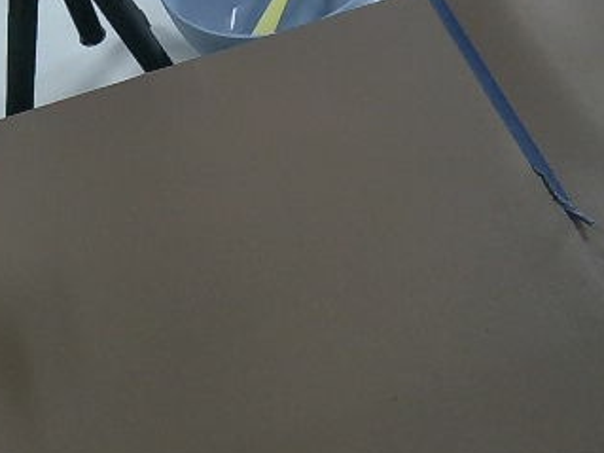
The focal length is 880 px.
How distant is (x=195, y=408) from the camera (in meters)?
0.513

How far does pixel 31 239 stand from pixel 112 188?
6.7 centimetres

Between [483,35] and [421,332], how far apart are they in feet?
0.817

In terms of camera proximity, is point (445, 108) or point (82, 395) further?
point (445, 108)

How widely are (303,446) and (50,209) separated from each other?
25.4cm

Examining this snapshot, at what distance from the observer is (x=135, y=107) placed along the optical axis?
66.0 cm

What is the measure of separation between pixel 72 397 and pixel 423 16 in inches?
15.00

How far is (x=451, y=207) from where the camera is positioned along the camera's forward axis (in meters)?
0.576

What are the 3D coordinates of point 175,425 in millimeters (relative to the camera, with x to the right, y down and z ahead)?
(-74, 117, 508)

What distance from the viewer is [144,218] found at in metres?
0.598

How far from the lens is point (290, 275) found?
1.836 feet

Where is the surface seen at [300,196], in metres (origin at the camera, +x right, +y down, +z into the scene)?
(-0.002, -0.020, 0.595)

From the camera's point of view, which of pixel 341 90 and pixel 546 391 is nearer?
pixel 546 391

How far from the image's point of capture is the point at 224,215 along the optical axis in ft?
1.945

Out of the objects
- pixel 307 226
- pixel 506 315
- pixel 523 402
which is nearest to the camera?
pixel 523 402

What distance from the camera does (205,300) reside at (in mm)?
556

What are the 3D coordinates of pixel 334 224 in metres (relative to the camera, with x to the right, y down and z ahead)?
(0.021, -0.001, 0.579)

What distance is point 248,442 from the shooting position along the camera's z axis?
0.498 m

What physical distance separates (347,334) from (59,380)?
0.180 metres

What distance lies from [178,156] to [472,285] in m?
0.225

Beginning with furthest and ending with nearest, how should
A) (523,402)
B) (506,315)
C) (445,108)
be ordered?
(445,108), (506,315), (523,402)

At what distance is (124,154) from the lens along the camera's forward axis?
634mm

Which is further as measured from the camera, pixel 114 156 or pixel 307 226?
pixel 114 156
